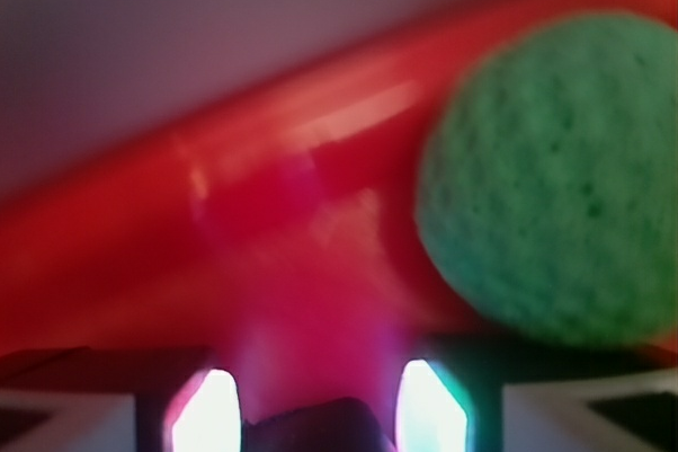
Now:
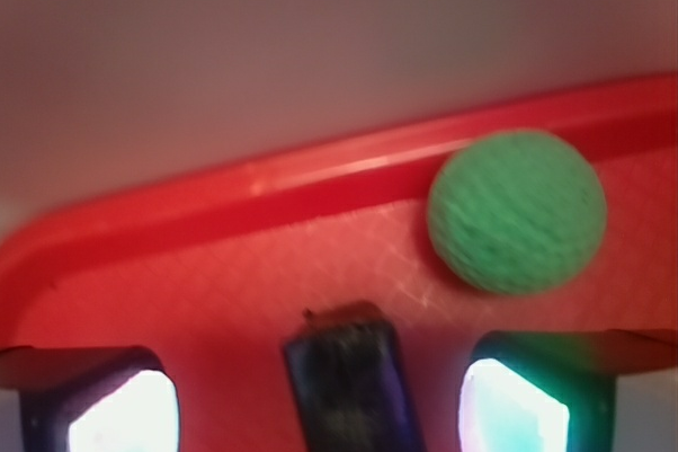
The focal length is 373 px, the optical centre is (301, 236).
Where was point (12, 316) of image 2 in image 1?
out of view
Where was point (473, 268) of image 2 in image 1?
moved
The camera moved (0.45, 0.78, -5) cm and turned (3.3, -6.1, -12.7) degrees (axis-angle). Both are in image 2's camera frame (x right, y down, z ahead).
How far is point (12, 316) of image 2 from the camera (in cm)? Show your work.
Match in image 1: out of view, so can't triangulate
Depth by eye ~ 13.2 cm
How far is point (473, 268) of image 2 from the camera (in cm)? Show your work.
Match in image 1: it moved, so can't triangulate
Depth by eye ~ 8.6 cm
